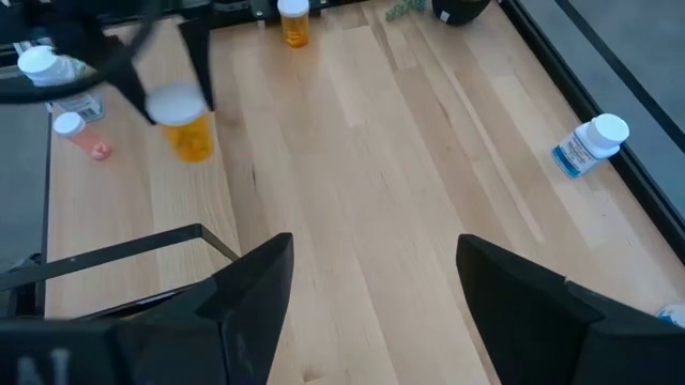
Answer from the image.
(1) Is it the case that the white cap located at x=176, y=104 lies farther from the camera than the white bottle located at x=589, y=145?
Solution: no
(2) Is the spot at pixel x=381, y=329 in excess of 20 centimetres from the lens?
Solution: yes
